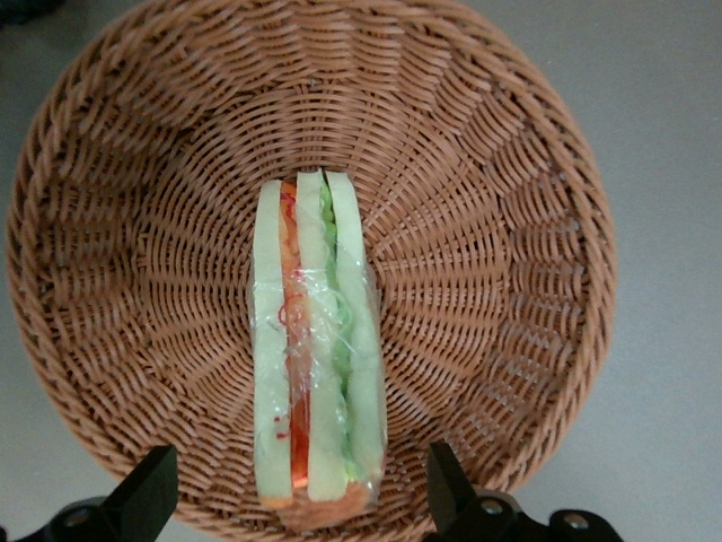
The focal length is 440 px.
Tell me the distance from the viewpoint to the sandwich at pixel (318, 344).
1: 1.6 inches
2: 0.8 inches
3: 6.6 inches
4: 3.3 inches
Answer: 3
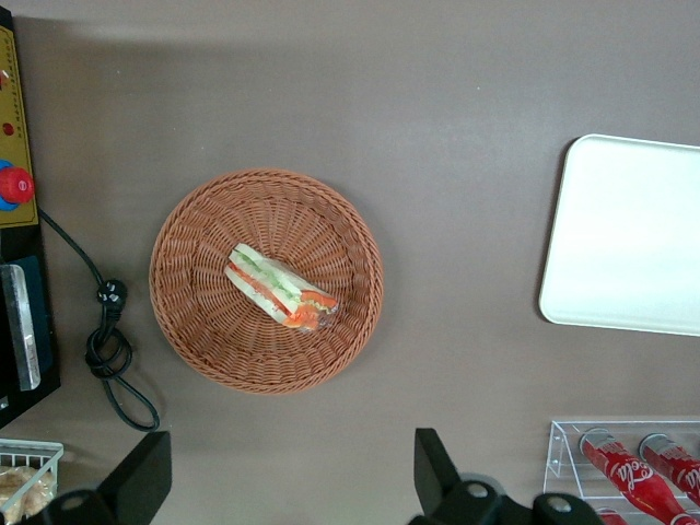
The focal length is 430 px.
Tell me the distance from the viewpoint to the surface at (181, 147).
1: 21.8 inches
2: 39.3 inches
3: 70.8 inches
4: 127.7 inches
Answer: 1
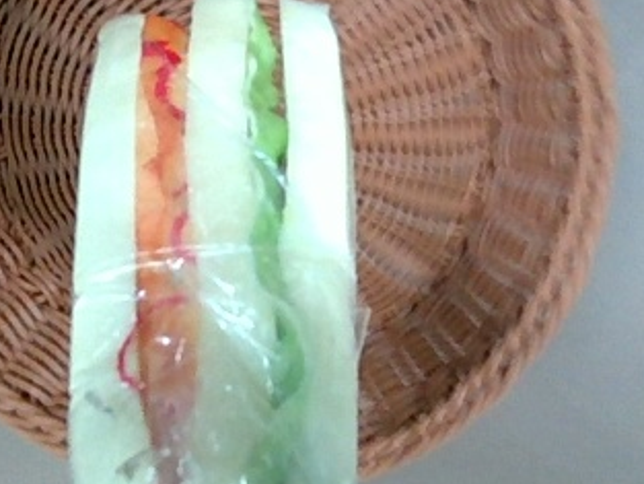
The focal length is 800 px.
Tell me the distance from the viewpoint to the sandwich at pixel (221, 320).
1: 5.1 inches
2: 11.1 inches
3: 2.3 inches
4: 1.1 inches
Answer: 1
